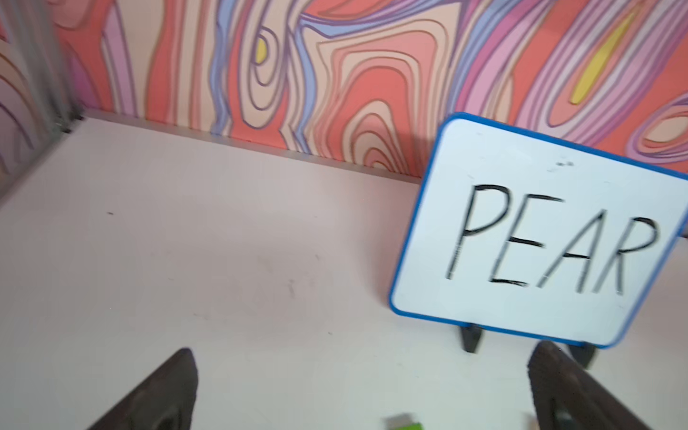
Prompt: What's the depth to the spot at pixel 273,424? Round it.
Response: 29 cm.

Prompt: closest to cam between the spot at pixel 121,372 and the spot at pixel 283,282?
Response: The spot at pixel 121,372.

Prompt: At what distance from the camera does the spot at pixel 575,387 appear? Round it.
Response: 8 cm.

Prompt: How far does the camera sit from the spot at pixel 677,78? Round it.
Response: 46 cm.

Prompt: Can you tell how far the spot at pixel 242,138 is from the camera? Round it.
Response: 51 cm.

